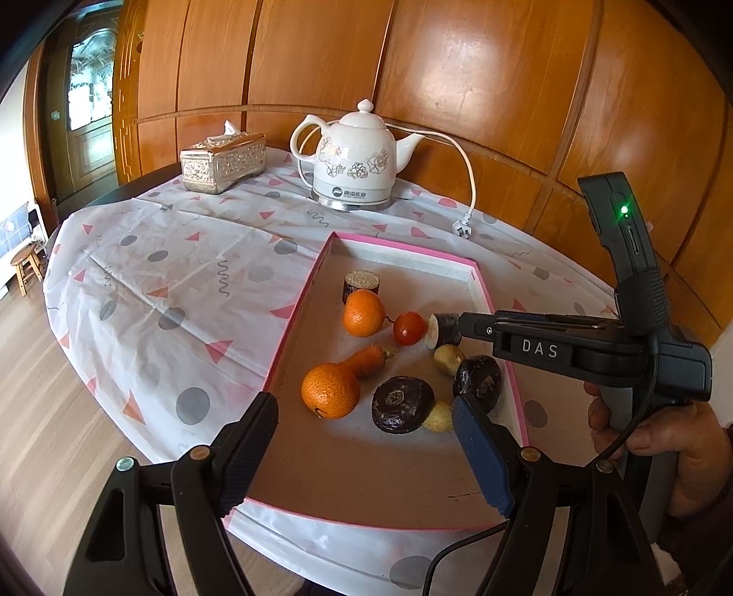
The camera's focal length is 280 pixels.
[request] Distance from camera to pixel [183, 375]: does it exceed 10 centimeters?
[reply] yes
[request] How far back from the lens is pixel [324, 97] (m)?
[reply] roughly 0.488 meters
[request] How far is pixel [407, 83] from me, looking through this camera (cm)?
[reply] roughly 41.1 centimeters
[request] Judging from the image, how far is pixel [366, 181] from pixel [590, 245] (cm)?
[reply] roughly 48.1 centimeters
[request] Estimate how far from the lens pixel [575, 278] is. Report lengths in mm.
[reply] roughly 442 millimeters
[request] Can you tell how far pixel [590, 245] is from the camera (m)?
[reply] roughly 0.439 meters
